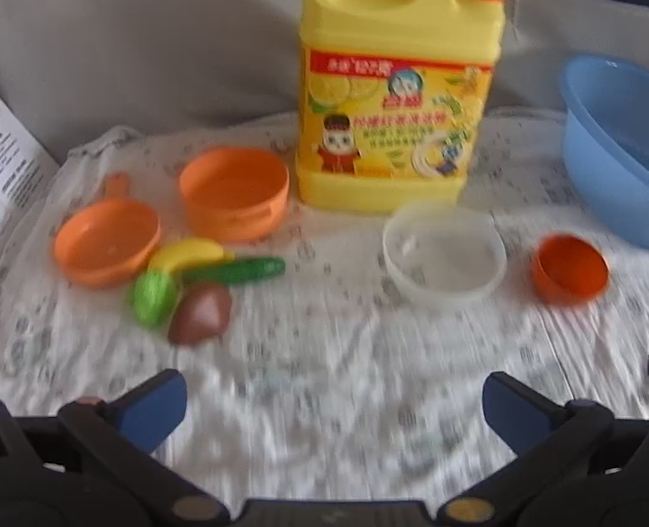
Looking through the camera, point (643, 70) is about 43.5 centimetres away.
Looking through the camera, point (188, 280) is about 32.7 centimetres away.
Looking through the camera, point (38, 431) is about 8.1 centimetres away.
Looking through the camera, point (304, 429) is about 26.7 centimetres away.
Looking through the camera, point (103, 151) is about 43.8 centimetres away.
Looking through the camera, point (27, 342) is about 29.5 centimetres away.
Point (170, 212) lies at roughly 38.7 centimetres from the camera.
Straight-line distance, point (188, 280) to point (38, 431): 25.0 centimetres.
